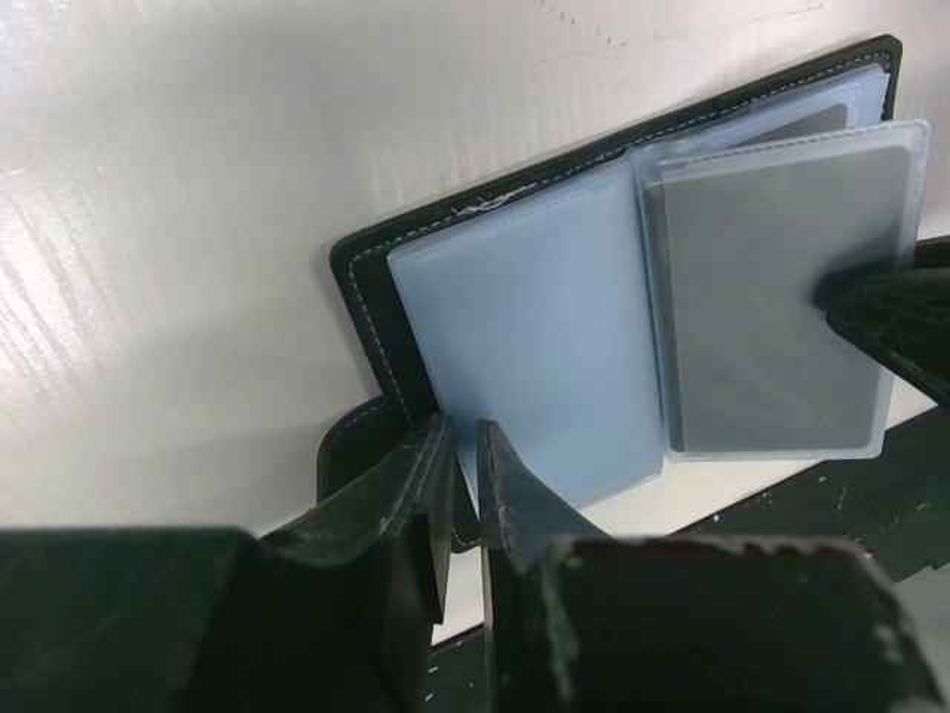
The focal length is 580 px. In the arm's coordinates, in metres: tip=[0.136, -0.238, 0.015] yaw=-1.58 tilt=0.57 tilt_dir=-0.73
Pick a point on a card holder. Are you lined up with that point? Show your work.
Card holder: at (371, 281)
Going straight down, the gripper lands at: (463, 425)
Offset right in the image ≈ -0.019 m
Offset up in the image ≈ 0.041 m
Image right, in the arm's axes = (cos(yaw), sin(yaw)) = (cos(-1.58), sin(-1.58)) = (-0.009, -1.000)
Image up, in the arm's axes = (-sin(yaw), cos(yaw)) = (1.000, -0.009)
Move = offset right * image right + offset up * image up = -0.019 * (-0.009, -1.000) + 0.041 * (1.000, -0.009) = (0.041, 0.019) m
New position = tip + move = (0.136, -0.238) + (0.041, 0.019) = (0.177, -0.219) m
Distance to move = sqrt(0.041^2 + 0.019^2) = 0.045 m
Lined up (within 0.02 m)? 0.045 >= 0.02, so no
